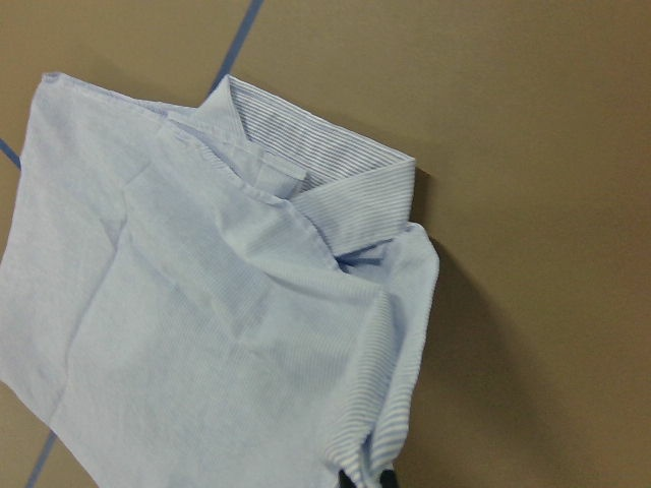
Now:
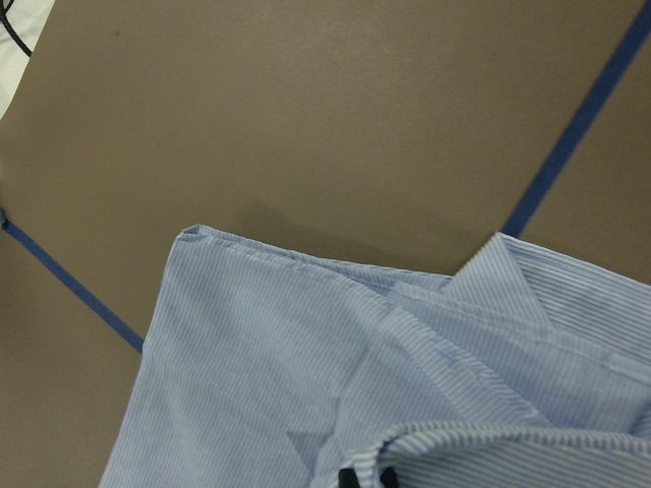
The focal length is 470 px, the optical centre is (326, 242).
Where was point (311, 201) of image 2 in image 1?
[124, 52]
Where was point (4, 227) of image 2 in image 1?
out of view
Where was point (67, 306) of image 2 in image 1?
out of view
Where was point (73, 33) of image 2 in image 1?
out of view
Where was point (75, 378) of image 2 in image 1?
out of view
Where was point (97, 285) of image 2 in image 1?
out of view
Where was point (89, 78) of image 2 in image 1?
out of view
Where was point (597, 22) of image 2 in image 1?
out of view
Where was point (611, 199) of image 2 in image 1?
[292, 49]
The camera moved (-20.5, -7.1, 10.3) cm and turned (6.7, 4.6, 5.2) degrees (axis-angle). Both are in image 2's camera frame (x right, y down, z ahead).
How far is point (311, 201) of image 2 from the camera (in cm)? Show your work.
In image 1: (124, 52)
Lens distortion: small
Without the rotation = (124, 52) rotated by (-6.7, -4.6, -5.2) degrees = (72, 128)
Parallax in x = 72 − 311 = -239 px
Pixels from centre = 72 − 326 = -254 px
Depth = (focal length × move right − pixels from centre × move ahead) / parallax = (470 × (-20.5) − (-254) × 10.3) / (-239) = (-9635 − (-2616.2)) / (-239) = -7018.8 / (-239) = 29.4 cm
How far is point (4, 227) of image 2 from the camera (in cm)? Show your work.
In image 1: out of view, so can't triangulate
Depth ≈ 39.7 cm
